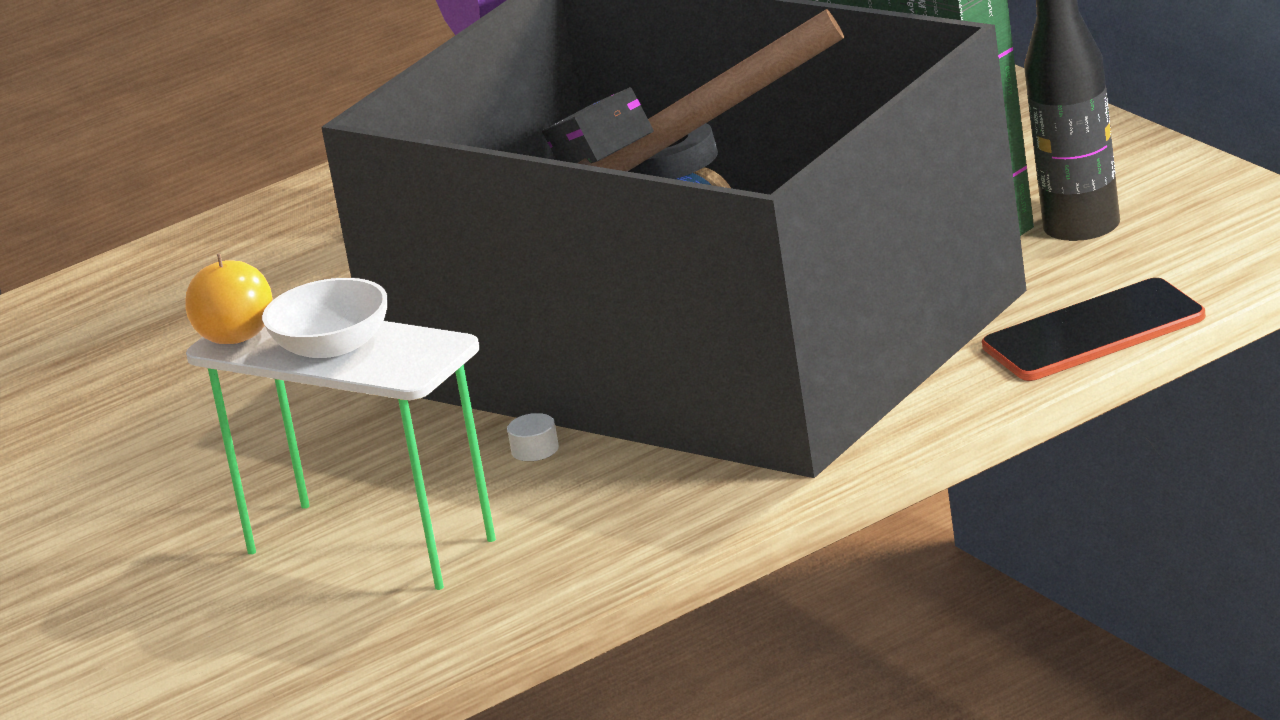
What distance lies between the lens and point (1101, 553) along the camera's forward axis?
4.087m

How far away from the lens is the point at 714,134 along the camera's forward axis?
135.67 inches

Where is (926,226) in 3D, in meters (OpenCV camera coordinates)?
(0.207, -0.097, 3.211)

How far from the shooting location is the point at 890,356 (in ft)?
10.494

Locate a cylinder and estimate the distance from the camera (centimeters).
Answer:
[533,437], 321.3 centimeters

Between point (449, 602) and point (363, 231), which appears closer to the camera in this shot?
point (449, 602)

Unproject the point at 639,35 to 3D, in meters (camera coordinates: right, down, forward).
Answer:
(0.000, -0.252, 3.443)

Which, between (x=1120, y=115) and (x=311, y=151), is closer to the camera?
(x=1120, y=115)

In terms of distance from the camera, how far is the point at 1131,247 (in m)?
3.385

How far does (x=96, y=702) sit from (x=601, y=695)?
1201mm

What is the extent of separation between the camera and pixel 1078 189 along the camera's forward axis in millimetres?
3387

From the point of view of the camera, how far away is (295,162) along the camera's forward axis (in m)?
5.346

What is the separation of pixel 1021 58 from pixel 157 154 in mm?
1796

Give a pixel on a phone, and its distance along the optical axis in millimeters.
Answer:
[1093, 329], 3258 millimeters

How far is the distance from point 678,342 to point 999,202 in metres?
0.296

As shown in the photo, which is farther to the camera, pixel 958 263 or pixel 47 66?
pixel 47 66

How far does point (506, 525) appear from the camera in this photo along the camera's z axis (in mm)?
3144

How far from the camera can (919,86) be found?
3.173 metres

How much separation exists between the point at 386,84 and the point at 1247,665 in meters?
1.080
